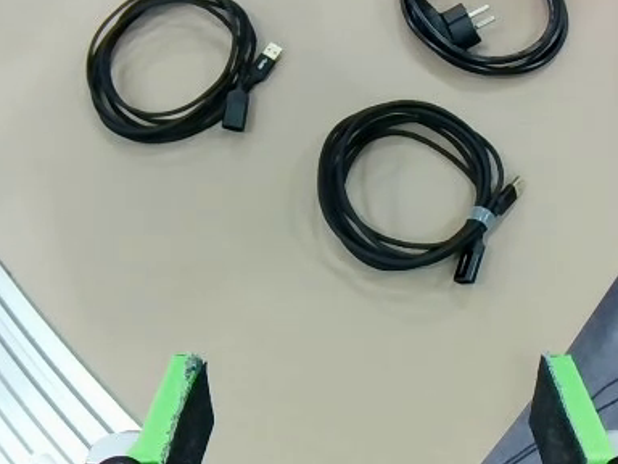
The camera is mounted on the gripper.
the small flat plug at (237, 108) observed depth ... 44.7 cm
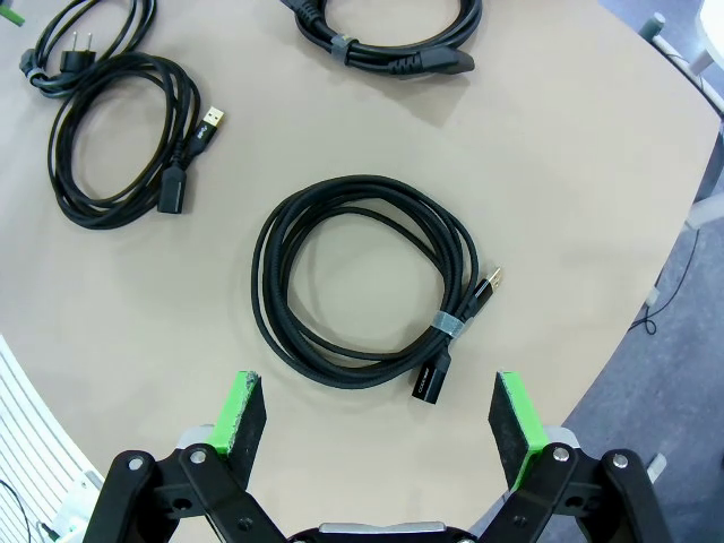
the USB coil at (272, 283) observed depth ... 24.1 cm
